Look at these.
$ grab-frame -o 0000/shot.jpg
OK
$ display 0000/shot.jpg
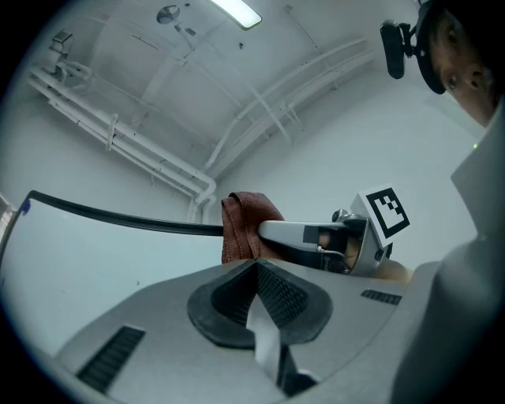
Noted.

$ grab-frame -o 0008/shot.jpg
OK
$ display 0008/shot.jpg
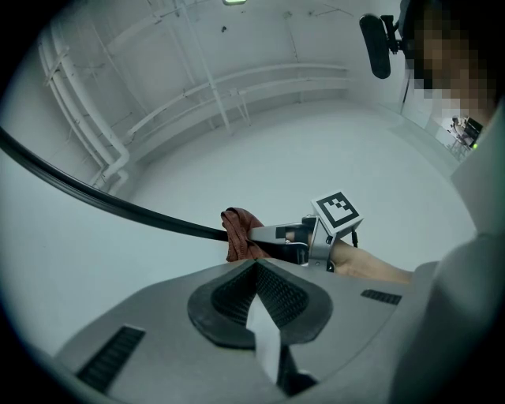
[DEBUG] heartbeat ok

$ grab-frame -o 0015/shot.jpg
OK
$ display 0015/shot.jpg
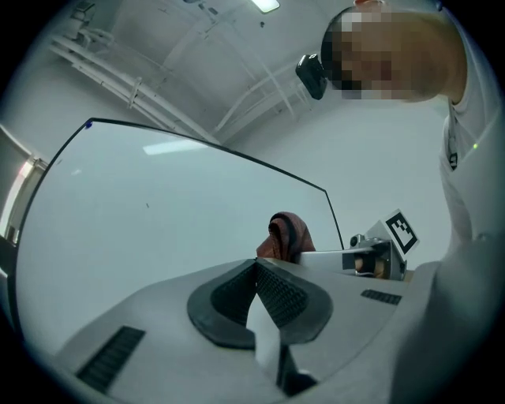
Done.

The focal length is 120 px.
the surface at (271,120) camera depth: 178 cm
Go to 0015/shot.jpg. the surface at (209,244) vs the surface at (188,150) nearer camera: the surface at (209,244)
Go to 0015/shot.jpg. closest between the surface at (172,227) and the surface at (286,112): the surface at (172,227)
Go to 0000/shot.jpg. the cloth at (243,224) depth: 16 cm
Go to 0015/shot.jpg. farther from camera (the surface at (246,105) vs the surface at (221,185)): the surface at (246,105)
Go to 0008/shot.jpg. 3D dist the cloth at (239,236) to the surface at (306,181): 60 cm
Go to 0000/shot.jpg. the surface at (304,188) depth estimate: 107 cm
